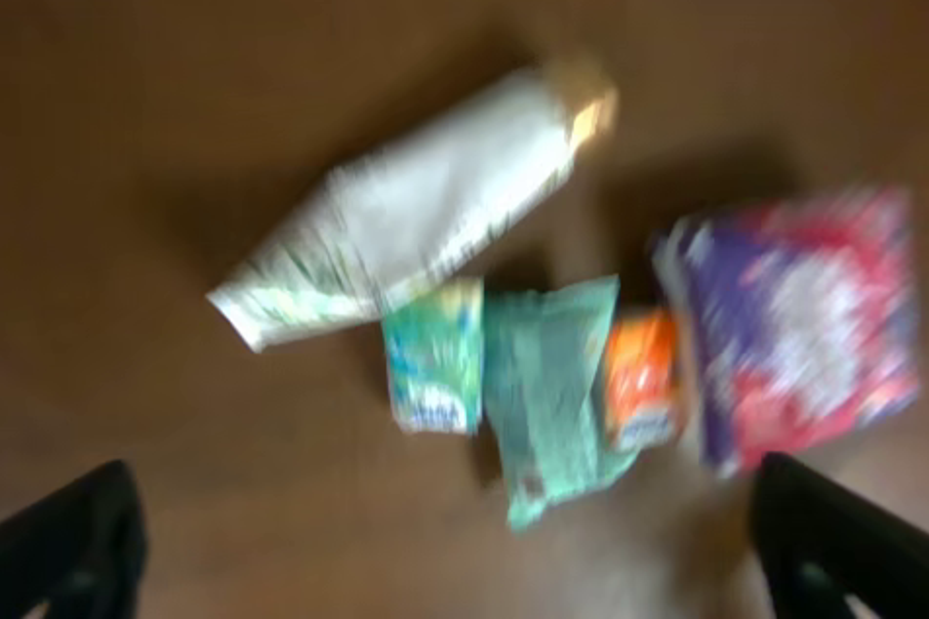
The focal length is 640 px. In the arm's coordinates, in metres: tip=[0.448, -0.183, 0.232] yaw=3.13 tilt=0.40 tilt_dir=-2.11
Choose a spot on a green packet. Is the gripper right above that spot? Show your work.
Green packet: pixel (434, 329)
Going straight down, the gripper lands at: (358, 290)
Gap right in the picture ≈ 0.037 m
Gap up in the picture ≈ -0.022 m
Picture right, in the arm's axes = (cos(yaw), sin(yaw)) = (cos(3.13), sin(3.13)) = (-1.000, 0.012)
Picture up, in the arm's axes = (-sin(yaw), cos(yaw)) = (-0.012, -1.000)
Move = gap right × picture right + gap up × picture up = 0.037 × (-1.000, 0.012) + (-0.022) × (-0.012, -1.000) = (-0.037, 0.022) m
New position = tip + move = (0.448, -0.183) + (-0.037, 0.022) = (0.411, -0.161) m
Length of the move = √((-0.037)² + 0.022²) = 0.043 m
Lined up (within 0.02 m)? 0.043 ≥ 0.02, so no
